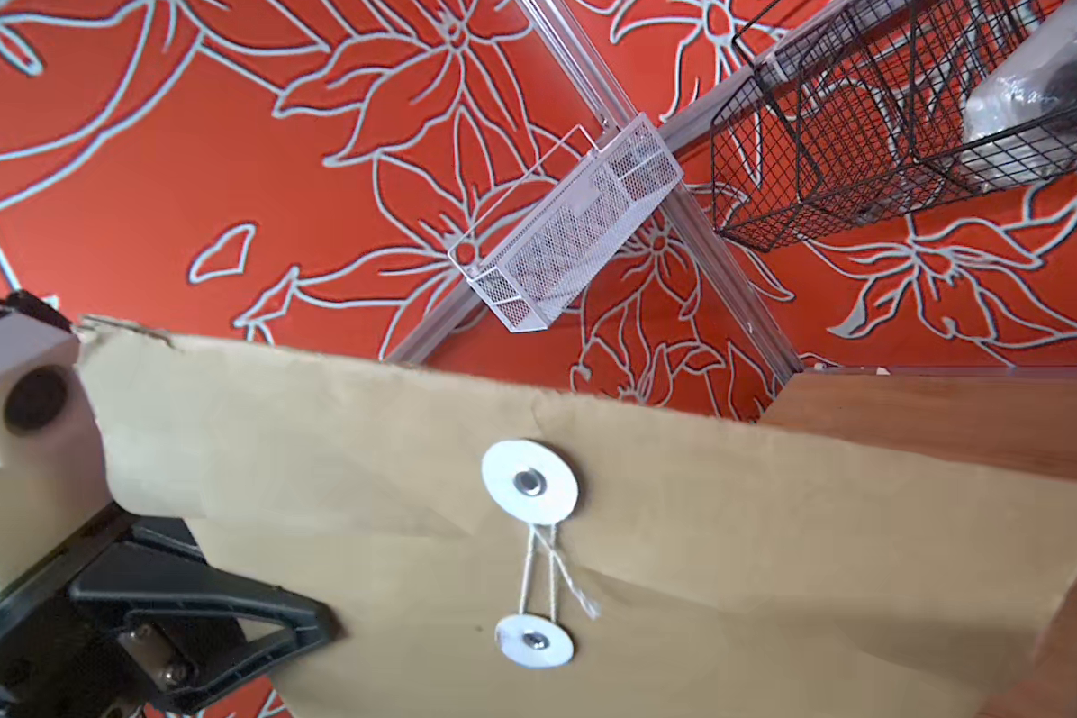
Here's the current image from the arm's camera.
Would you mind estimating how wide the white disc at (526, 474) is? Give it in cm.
2.4 centimeters
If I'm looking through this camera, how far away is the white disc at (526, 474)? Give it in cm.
14.2 centimeters
